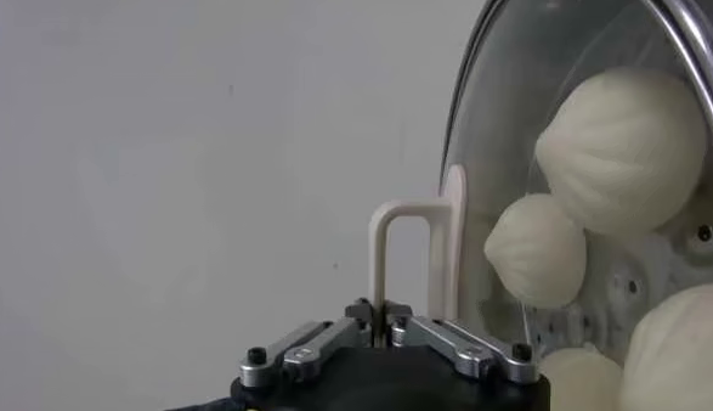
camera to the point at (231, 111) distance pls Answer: 49.7 cm.
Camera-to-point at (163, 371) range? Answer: 54.2 cm.
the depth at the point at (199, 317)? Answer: 53.4 cm.
